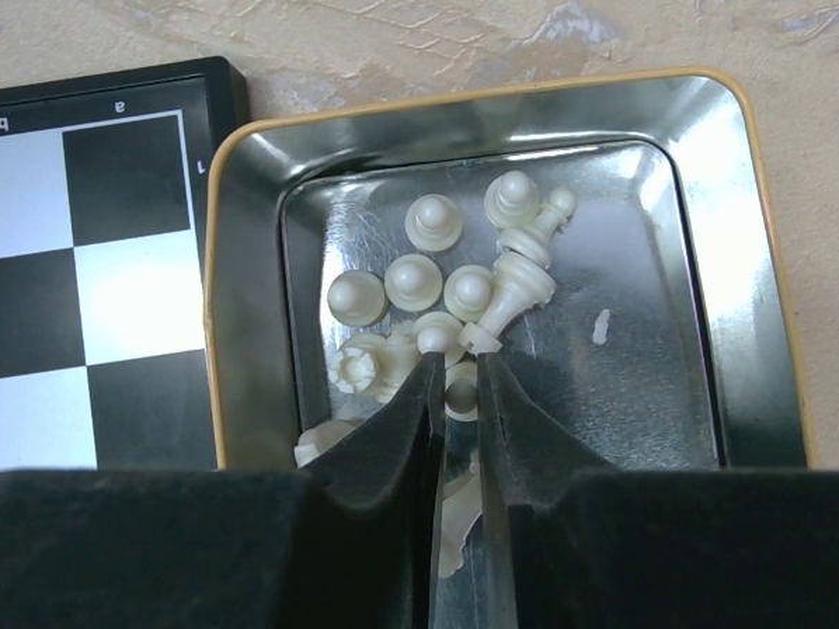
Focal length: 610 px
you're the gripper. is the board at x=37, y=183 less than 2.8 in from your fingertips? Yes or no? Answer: No.
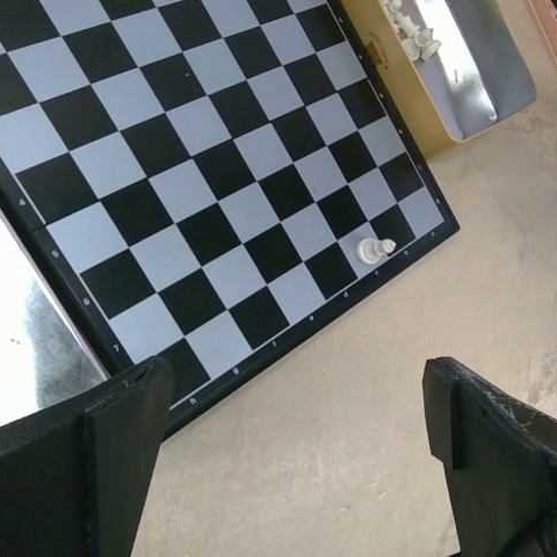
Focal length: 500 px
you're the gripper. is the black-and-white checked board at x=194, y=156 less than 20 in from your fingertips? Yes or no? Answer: Yes.
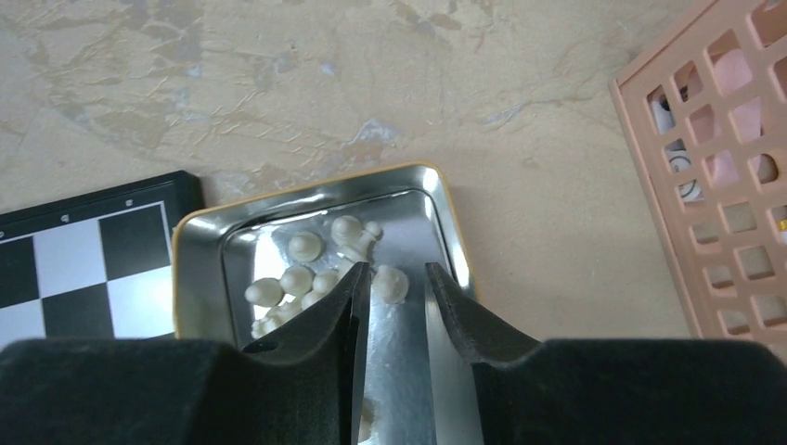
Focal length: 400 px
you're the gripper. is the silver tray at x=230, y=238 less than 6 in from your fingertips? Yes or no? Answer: Yes.
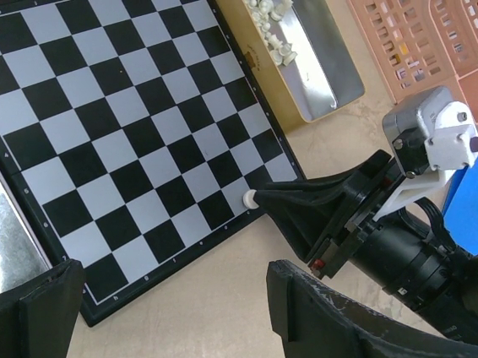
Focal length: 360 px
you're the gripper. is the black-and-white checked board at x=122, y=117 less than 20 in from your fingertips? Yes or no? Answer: Yes.
